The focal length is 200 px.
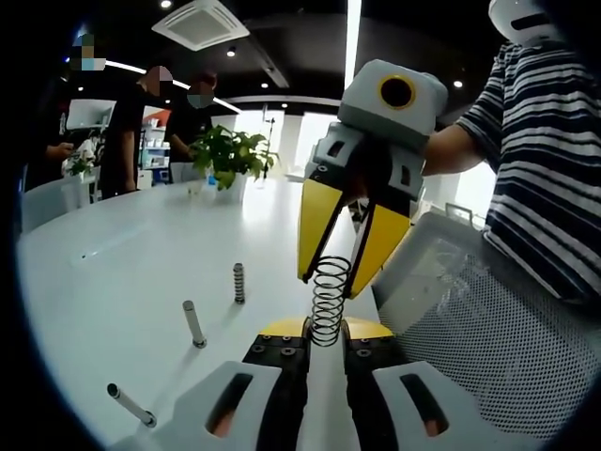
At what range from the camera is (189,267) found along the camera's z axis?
11.41 inches

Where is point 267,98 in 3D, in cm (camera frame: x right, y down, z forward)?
(-115.1, -311.6, 378.0)

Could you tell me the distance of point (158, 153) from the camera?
11.507 ft

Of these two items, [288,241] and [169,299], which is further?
[288,241]

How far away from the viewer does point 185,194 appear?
2.718ft

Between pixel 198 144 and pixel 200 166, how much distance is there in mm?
106

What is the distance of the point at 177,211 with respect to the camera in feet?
1.830

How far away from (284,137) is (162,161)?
10.671 feet

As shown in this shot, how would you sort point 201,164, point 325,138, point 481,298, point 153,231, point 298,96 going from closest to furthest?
point 325,138, point 481,298, point 153,231, point 201,164, point 298,96

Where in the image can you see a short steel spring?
(328, 299)

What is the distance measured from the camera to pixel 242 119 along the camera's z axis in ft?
14.360

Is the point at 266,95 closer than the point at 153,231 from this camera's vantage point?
No

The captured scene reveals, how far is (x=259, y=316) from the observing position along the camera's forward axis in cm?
22.9

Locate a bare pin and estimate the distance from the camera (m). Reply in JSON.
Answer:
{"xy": [194, 324], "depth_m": 0.151}

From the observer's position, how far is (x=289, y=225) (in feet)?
2.006

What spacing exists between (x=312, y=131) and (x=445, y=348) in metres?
4.845

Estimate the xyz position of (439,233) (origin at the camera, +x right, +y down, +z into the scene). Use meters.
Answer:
(0.193, 0.003, 0.270)

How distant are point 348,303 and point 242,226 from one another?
37.1 centimetres

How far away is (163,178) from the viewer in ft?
12.833

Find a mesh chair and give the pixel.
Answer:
(470, 311)
